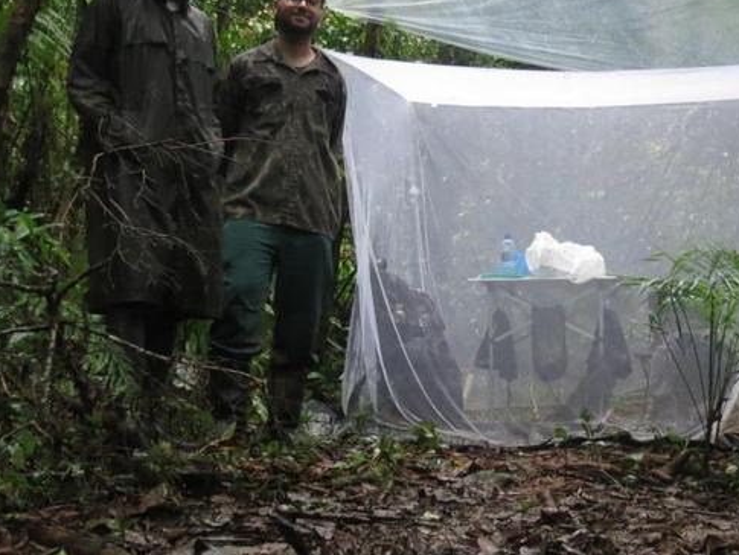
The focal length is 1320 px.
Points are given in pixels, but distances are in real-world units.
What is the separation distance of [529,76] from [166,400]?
1950 millimetres

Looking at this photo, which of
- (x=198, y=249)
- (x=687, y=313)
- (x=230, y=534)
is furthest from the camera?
(x=687, y=313)

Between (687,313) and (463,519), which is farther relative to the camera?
(687,313)

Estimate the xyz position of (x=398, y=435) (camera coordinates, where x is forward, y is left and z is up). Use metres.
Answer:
(4.32, -0.10, -0.51)

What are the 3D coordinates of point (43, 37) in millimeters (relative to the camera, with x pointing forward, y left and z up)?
(3938, 934, 695)

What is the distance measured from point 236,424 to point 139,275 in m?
0.64

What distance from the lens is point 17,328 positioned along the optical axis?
2519 mm

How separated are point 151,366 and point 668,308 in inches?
64.4

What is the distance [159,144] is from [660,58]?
7.10 feet

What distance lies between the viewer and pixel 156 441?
9.78 ft

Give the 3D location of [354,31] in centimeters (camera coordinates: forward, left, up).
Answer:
(644, 7, 119)

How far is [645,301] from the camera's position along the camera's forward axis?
4276mm

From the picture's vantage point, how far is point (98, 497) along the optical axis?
8.93 ft

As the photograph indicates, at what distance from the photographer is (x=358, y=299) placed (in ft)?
14.6

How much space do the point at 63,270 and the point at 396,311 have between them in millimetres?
1120

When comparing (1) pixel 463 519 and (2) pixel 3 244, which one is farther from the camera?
(2) pixel 3 244

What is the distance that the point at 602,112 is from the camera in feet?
14.4

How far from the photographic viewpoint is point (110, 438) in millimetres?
2856

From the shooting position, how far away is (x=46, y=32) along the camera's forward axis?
13.3 ft

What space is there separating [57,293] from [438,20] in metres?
1.95

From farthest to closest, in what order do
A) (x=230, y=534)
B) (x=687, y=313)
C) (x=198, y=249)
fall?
(x=687, y=313) > (x=198, y=249) > (x=230, y=534)

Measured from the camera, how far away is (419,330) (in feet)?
14.5

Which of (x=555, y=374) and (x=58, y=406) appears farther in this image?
(x=555, y=374)
